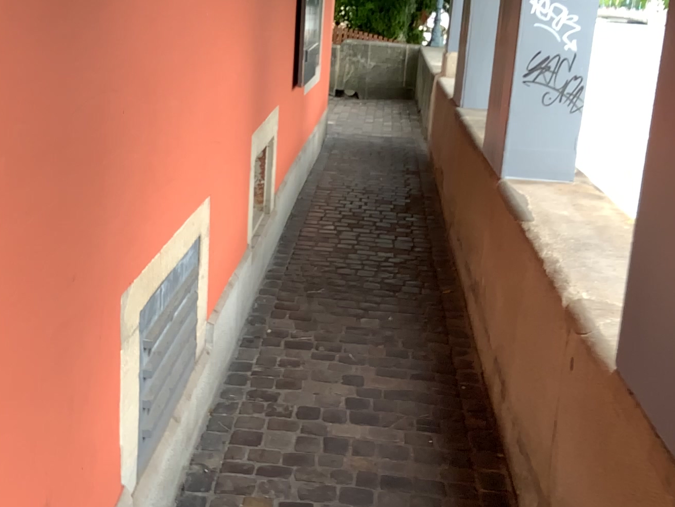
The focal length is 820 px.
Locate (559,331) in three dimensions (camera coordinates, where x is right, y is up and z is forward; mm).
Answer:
(541, -189, 2019)

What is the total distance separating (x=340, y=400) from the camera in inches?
116

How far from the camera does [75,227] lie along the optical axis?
1.40 meters

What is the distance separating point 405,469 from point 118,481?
3.48 ft

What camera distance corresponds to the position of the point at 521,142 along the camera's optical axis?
3244 millimetres

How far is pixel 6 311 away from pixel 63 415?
14.0 inches

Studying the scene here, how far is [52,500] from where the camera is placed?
1.40 m

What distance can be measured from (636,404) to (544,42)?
6.62 ft

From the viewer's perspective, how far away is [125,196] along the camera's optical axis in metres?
1.68

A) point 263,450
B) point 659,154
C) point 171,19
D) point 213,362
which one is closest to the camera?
point 659,154

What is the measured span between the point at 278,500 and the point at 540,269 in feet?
3.25

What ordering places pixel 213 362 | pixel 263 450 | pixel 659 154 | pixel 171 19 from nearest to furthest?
pixel 659 154 < pixel 171 19 < pixel 263 450 < pixel 213 362

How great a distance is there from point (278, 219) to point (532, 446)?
293 cm

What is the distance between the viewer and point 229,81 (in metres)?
2.81

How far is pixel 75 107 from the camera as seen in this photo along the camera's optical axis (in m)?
1.34

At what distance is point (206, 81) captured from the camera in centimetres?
239

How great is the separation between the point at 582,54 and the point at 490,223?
0.74 metres

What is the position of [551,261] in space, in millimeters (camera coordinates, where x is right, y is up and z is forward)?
(605, -23, 2330)

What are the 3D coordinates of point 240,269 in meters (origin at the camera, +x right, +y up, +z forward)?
(-0.45, -0.07, 3.79)

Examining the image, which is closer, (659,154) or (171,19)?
(659,154)

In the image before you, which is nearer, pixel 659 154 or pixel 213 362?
pixel 659 154

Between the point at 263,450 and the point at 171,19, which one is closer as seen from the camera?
the point at 171,19

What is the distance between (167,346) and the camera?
2.20m
